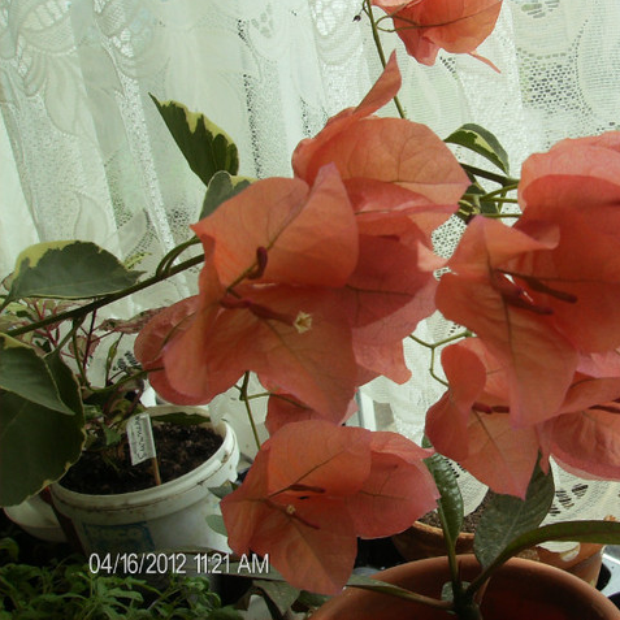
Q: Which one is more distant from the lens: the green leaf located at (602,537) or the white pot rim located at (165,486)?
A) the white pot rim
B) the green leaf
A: A
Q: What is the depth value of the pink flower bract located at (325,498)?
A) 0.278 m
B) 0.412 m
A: B
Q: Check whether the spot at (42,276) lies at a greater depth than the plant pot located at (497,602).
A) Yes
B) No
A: B
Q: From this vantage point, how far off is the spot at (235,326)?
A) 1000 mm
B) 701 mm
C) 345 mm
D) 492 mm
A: C
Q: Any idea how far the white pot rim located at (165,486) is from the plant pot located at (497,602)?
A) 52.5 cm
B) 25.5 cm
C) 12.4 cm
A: B
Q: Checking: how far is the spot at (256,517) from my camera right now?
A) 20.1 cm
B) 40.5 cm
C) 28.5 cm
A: B
